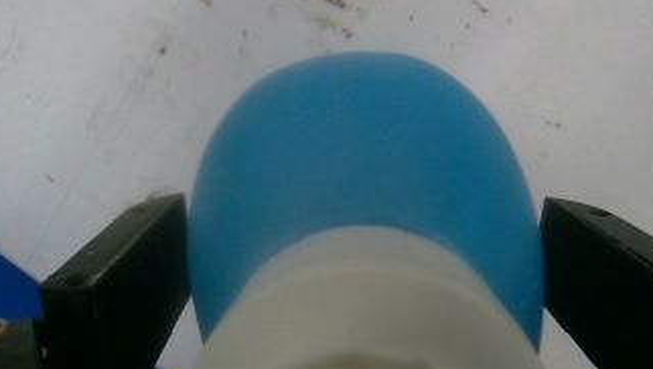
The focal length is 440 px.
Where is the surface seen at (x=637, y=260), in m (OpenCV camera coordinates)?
(0.051, 0.013, 0.072)

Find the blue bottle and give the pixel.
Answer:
[366,175]

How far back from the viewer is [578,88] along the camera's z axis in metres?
0.21

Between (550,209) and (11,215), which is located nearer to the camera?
(550,209)

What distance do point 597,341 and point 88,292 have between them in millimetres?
89

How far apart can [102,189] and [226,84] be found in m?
0.09

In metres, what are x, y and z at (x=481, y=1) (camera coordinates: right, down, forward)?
(0.069, -0.082, 0.202)

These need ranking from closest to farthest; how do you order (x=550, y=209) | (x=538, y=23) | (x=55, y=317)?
(x=55, y=317) < (x=550, y=209) < (x=538, y=23)

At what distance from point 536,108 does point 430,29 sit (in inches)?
2.44

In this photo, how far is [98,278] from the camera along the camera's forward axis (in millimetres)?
67

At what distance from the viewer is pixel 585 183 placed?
215 millimetres

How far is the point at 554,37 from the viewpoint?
203 millimetres

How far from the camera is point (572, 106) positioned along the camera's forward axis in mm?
208

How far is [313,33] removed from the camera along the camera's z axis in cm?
20.9

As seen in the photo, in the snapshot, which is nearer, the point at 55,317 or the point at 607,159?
the point at 55,317

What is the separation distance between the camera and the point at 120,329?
7.2 centimetres

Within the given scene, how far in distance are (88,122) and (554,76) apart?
229mm

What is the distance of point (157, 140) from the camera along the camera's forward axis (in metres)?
0.23
